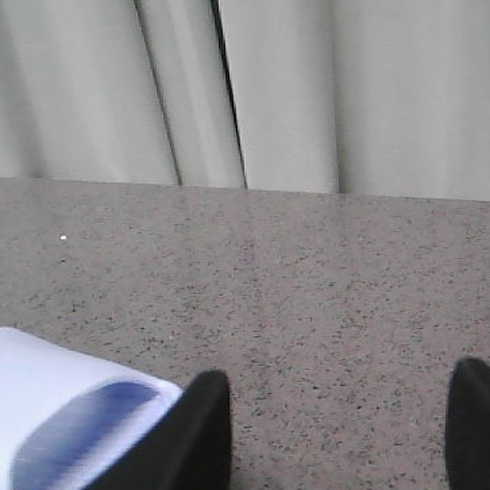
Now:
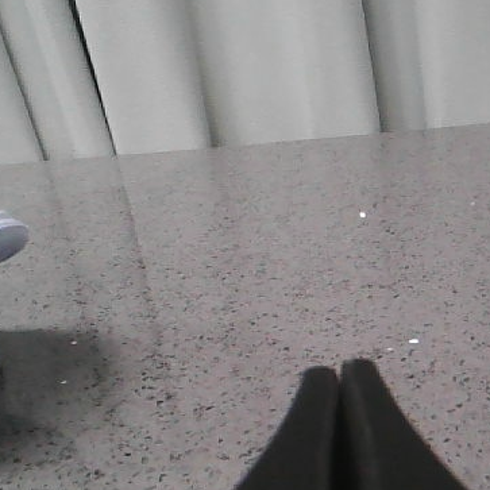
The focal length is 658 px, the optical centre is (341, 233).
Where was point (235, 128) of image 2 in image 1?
[365, 175]
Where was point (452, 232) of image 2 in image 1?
out of view
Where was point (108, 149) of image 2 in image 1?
[240, 182]
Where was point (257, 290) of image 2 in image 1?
[395, 432]
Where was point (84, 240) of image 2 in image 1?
[222, 314]
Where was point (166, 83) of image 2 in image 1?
[304, 126]
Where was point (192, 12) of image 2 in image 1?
[337, 58]
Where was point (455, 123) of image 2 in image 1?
out of view
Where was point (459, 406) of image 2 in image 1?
out of view
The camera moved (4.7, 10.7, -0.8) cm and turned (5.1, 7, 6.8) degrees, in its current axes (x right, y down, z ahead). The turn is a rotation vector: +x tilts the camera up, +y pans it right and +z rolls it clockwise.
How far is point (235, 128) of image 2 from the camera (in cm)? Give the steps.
In image 1: (365, 175)
Lens distortion: small
Corrected for the turn = (365, 175) rotated by (-5.1, -7, -6.8) degrees = (281, 236)
Disparity in y = 236 - 128 = 108 px
Pixels from centre = 236 - 233 = 3 px
Depth = (focal length · move down - pixels from centre · move ahead) / disparity = (658 · 10.7 - 3 · (-0.8)) / 108 = (7040.6 - (-2.4)) / 108 = 7043 / 108 = 65.2 cm
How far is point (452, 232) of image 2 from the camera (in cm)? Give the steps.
In image 1: out of view, so can't triangulate
Depth ≈ 40.2 cm
